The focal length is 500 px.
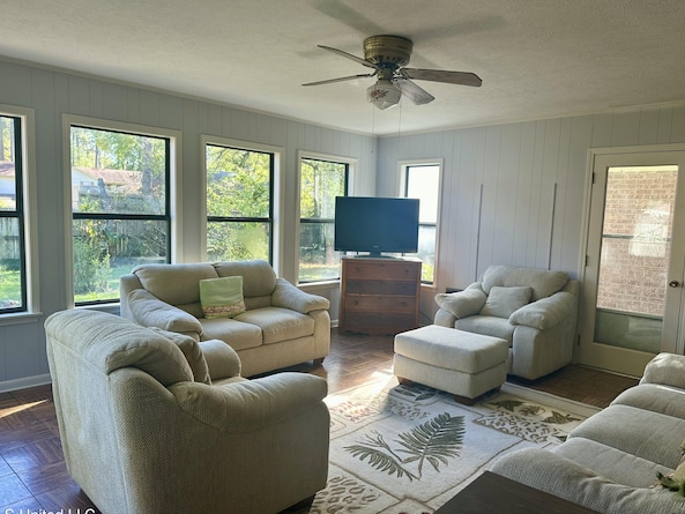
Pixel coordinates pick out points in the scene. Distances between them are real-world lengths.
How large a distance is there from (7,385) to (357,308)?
3.38 m

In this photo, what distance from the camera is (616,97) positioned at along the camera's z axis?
163 inches

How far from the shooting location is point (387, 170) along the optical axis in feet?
21.6

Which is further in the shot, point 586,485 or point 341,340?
point 341,340

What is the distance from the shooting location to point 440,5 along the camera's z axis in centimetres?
244

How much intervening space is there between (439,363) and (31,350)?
3.17m

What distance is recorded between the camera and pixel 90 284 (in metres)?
4.27

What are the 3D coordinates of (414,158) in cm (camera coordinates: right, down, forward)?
(90, -123, 623)

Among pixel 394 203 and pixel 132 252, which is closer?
pixel 132 252

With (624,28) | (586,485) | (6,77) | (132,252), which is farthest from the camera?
(132,252)

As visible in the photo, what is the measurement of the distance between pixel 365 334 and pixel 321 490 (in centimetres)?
338

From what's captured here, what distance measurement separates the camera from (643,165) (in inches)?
175

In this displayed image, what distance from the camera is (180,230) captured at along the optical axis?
4715 mm

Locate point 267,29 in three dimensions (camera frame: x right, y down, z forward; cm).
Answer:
(-43, -130, 287)

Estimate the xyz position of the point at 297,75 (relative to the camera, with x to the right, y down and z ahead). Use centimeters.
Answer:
(-34, -139, 384)

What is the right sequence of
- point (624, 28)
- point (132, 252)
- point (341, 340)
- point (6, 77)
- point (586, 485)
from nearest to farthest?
point (586, 485) → point (624, 28) → point (6, 77) → point (132, 252) → point (341, 340)

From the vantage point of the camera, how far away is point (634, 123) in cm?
448

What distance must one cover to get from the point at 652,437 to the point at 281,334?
2.79m

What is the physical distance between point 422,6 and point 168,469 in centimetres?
235

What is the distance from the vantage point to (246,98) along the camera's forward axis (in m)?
4.71

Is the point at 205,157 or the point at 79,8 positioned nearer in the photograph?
the point at 79,8

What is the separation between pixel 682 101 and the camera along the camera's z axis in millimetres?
4144

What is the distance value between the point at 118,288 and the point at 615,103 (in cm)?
469
